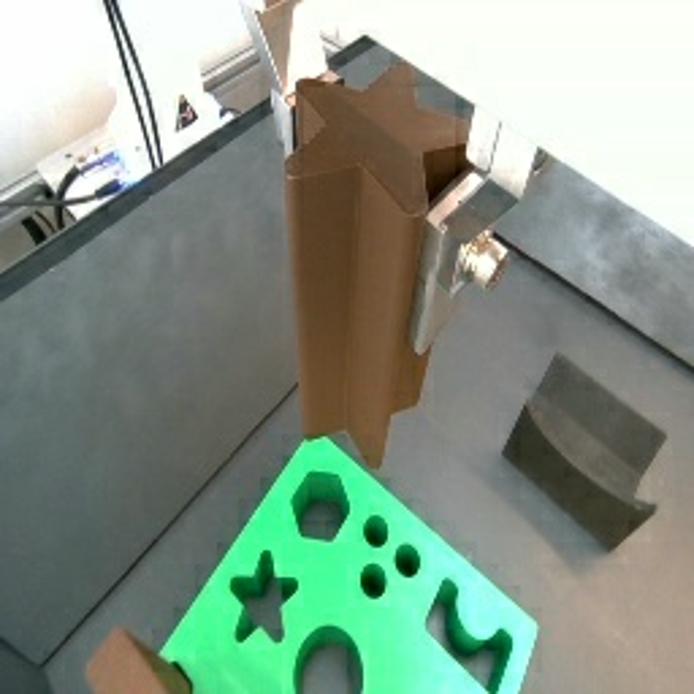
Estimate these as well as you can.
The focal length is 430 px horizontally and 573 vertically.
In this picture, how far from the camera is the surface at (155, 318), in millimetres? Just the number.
411
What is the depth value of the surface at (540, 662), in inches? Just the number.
14.4
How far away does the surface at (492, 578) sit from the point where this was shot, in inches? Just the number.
15.6
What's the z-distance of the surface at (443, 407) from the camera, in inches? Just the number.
19.1
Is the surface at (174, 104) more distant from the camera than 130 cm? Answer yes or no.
No
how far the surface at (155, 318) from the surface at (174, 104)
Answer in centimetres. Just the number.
26.0
